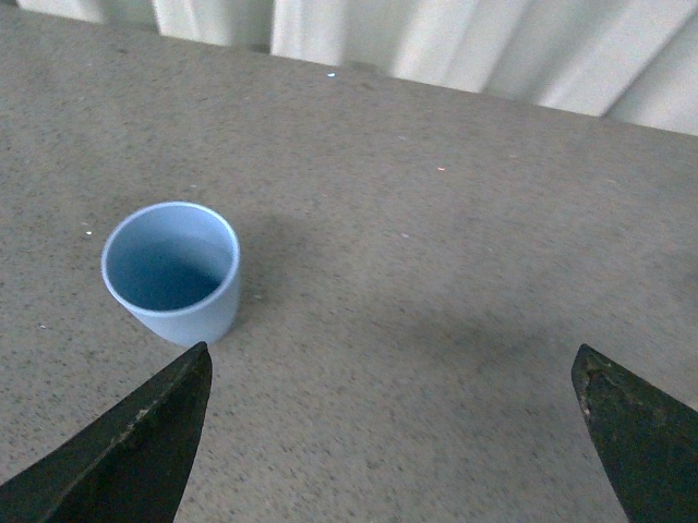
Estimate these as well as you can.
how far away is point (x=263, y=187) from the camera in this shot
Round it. Approximately 42cm.
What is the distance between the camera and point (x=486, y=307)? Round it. It's about 39cm away.
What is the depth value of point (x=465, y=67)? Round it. Estimated at 51cm.
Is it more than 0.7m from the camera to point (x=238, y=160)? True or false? false
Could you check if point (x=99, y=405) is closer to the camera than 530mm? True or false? true
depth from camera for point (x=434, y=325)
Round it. Estimated at 37cm.
